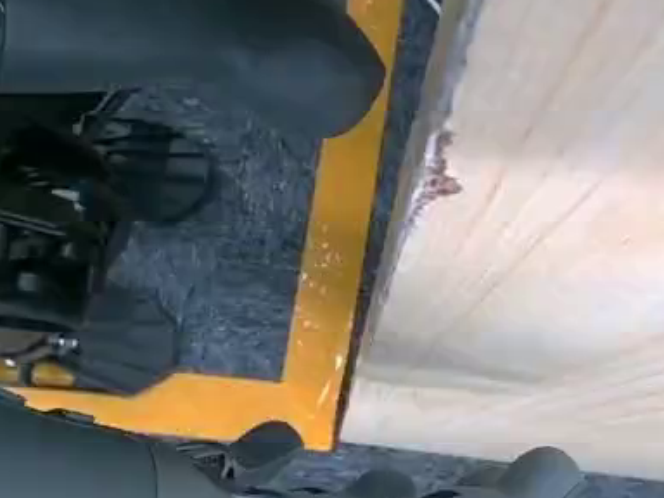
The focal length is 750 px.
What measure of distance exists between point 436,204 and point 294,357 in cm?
63.1

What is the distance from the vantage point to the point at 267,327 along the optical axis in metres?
0.70

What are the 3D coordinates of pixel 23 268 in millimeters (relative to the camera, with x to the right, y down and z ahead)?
(-125, 8, 313)

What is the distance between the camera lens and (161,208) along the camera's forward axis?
0.72m

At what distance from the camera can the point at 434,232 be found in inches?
3.12

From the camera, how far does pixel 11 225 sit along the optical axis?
0.30 meters

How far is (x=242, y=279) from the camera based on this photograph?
28.04 inches

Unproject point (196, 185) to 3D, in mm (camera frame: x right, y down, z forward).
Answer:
(-128, -60, 730)

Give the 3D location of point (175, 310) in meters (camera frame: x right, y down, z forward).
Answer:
(-0.143, 0.057, 0.702)

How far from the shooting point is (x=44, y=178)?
0.31 meters

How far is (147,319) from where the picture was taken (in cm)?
68.9

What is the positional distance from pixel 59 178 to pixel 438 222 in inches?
10.70

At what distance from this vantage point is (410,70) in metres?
0.78

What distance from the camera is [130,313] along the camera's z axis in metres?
0.69
